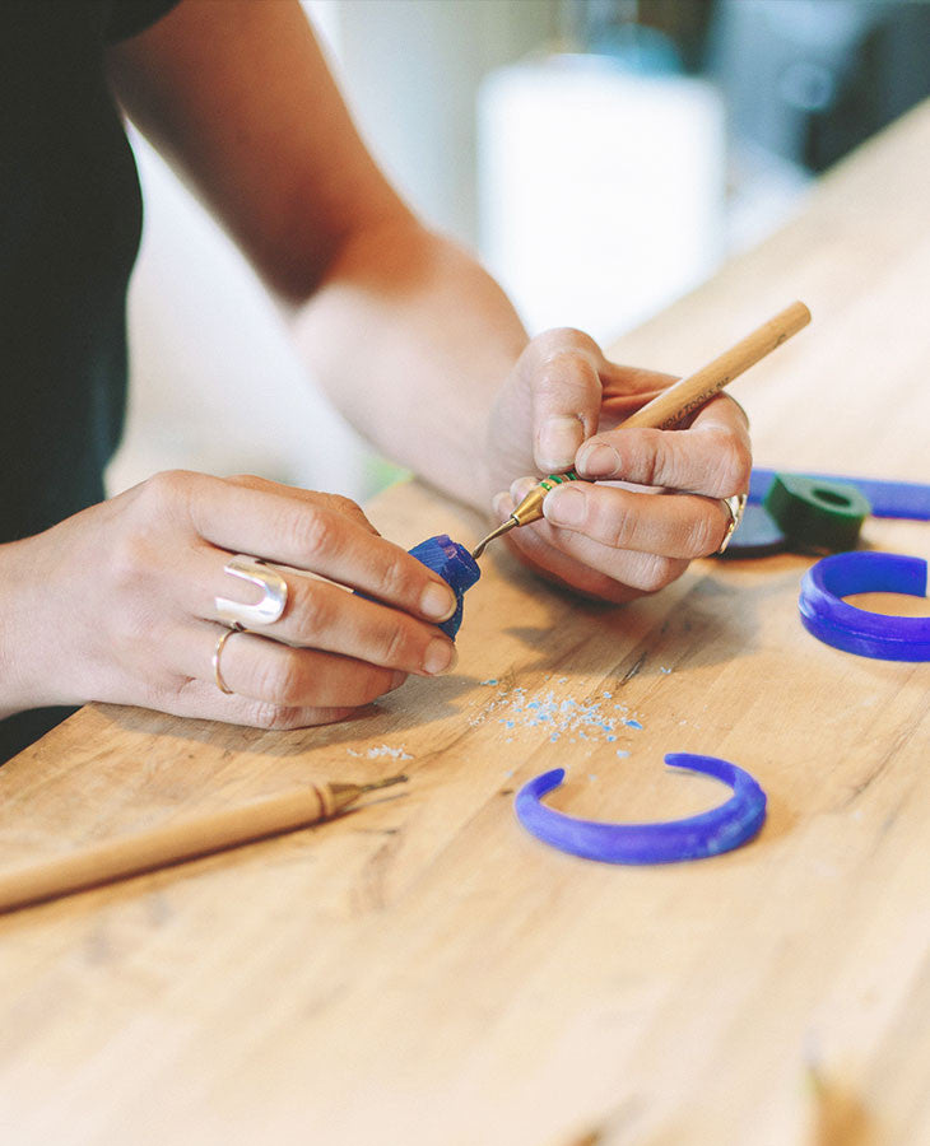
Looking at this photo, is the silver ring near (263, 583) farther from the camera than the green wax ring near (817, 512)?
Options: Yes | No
No

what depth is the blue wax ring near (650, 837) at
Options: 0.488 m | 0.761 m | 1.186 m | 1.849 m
0.488 m

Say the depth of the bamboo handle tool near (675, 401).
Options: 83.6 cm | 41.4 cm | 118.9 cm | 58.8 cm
58.8 cm

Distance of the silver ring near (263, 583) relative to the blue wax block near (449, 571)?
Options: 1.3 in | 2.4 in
2.4 in

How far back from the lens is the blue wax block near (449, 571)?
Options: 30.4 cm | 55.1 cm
55.1 cm

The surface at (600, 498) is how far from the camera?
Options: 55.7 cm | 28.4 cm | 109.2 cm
55.7 cm

